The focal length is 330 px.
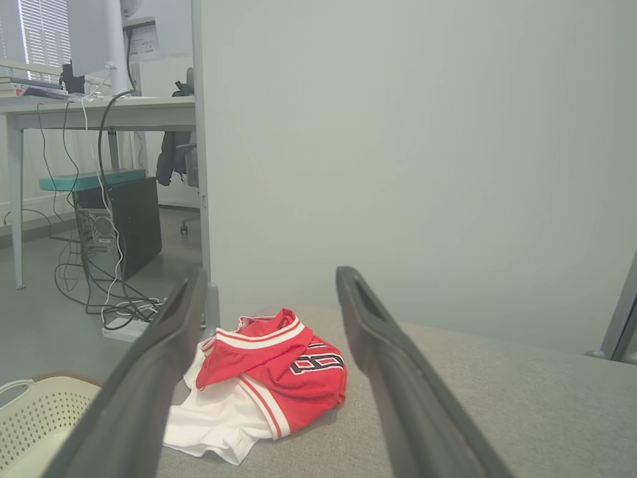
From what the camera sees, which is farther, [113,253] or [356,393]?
[113,253]

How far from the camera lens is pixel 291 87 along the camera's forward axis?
784 mm

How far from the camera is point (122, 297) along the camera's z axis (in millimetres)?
1351

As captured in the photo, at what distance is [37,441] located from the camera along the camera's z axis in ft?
1.996

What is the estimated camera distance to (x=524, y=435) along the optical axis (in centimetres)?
32.9

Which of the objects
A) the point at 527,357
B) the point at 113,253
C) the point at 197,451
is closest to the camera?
the point at 197,451

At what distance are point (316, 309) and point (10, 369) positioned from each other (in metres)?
1.070

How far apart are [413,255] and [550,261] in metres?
0.273

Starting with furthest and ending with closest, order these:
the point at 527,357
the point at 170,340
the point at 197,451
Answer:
the point at 527,357 → the point at 197,451 → the point at 170,340

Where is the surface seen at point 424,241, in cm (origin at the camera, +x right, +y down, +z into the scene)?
(24.4, 0.6, 79.4)

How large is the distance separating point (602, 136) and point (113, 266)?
1.718 m

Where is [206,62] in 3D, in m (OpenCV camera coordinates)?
(-0.287, -0.451, 0.816)

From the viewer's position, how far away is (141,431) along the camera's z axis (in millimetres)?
55

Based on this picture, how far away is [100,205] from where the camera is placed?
136.9 centimetres

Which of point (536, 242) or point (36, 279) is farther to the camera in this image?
point (36, 279)

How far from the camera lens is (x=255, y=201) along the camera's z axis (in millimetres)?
875

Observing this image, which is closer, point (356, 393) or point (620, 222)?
point (356, 393)

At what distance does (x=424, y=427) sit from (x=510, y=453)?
335 millimetres

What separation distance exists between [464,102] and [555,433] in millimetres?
607

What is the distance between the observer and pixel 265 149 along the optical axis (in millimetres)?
835

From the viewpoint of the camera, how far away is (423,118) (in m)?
0.736

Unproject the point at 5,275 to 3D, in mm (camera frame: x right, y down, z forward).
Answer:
(-1720, 195, 1551)

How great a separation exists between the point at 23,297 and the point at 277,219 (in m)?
1.390
